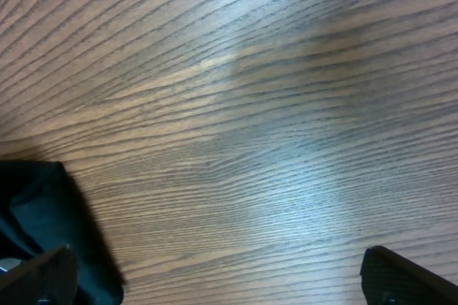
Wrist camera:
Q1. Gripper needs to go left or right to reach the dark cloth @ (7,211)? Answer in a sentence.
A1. For alignment with the dark cloth, the direction of travel is left.

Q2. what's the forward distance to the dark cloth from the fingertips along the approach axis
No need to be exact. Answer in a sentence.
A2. The fingertips would come level with the dark cloth after a forward move of 13 cm.

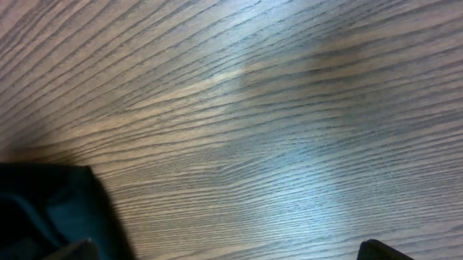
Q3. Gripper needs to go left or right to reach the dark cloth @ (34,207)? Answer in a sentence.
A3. For alignment with the dark cloth, the direction of travel is left.

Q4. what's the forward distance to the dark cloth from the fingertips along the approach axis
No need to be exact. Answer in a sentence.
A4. The fingertips would come level with the dark cloth after a forward move of 13 cm.

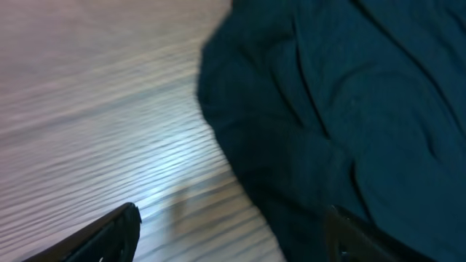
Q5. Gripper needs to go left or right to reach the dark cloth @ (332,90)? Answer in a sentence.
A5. For alignment with the dark cloth, the direction of travel is right.

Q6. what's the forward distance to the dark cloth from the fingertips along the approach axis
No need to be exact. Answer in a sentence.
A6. The fingertips would come level with the dark cloth after a forward move of 14 cm.

